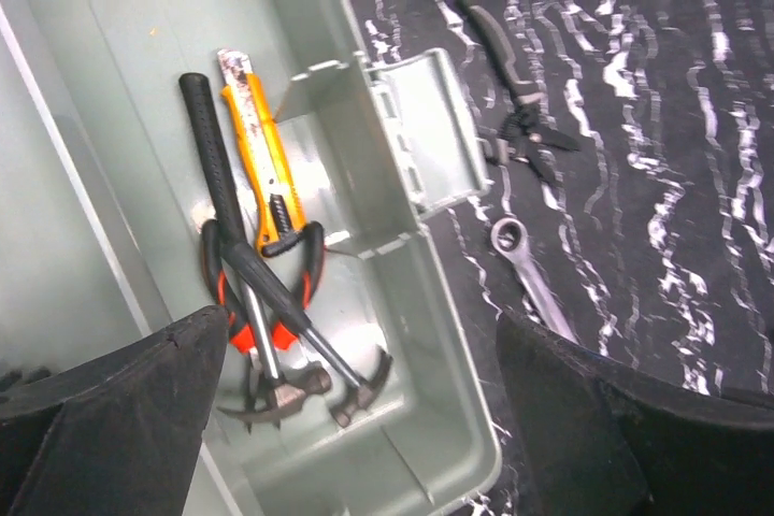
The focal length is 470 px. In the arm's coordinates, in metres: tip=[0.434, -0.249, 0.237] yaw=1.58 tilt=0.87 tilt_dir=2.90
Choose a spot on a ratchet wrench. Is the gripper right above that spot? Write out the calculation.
Ratchet wrench: pixel (510, 237)
Spot straight below the gripper: (285, 274)
Offset right in the image: about 0.194 m
Offset up in the image: about 0.029 m
Image right, in the arm's axes = (cos(yaw), sin(yaw)) = (cos(1.58), sin(1.58)) = (-0.009, 1.000)
Image up, in the arm's axes = (-sin(yaw), cos(yaw)) = (-1.000, -0.009)
Move = offset right * image right + offset up * image up = 0.194 * (-0.009, 1.000) + 0.029 * (-1.000, -0.009) = (-0.031, 0.194) m
Goal = tip + move = (0.434, -0.249) + (-0.031, 0.194) = (0.403, -0.055) m
Distance to move = sqrt((-0.031)^2 + 0.194^2) = 0.196 m
Lined up (within 0.02 m)? 0.196 >= 0.02, so no
